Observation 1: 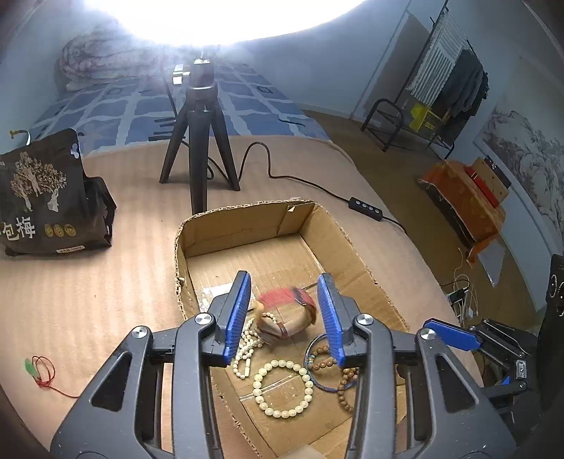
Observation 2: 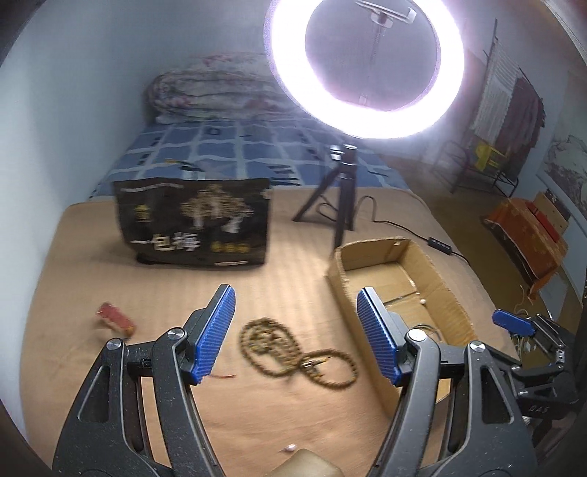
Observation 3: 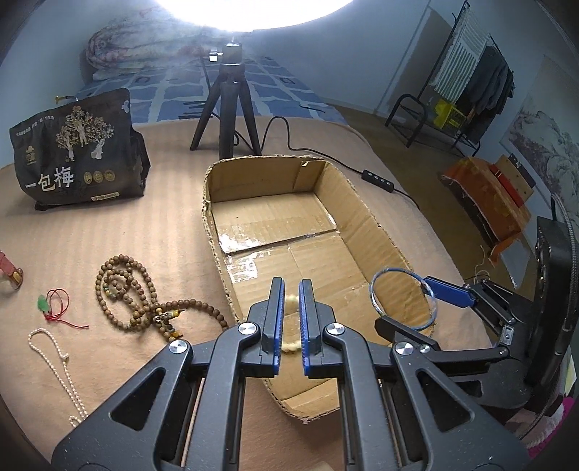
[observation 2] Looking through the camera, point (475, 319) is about 32 centimetres away.
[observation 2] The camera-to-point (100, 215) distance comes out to 36 centimetres.
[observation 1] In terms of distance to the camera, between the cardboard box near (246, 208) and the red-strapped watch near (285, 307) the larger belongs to the cardboard box.
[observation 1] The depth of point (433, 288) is 32 centimetres.
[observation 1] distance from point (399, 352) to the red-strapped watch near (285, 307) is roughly 11 centimetres
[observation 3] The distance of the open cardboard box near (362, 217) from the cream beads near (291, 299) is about 13 centimetres.
